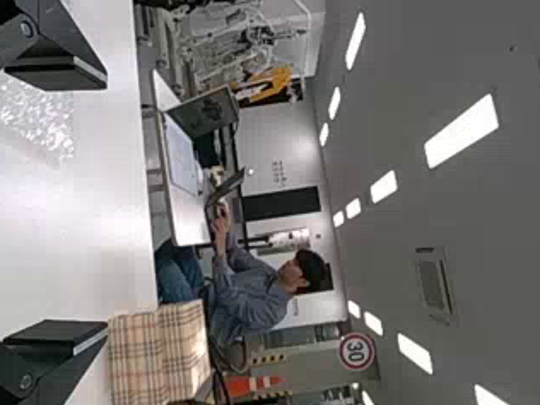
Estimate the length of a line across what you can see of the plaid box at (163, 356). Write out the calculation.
True span ≈ 11.5 cm
Opposite edges: (112, 362), (207, 352)
Span in the image = √((207 - 112)² + (362 - 352)²) = 96 px
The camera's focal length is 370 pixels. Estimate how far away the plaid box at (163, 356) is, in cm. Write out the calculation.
Depth = focal length · true span / span in the image = 370 · 11.5 / 96 = 44.3 cm
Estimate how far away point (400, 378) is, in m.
5.428
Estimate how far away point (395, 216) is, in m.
4.859
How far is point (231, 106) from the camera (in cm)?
141.4
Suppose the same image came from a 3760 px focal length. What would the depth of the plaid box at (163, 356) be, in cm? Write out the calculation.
Depth = focal length · true span / span in the image = 3760 · 11.5 / 96 = 450.4 cm
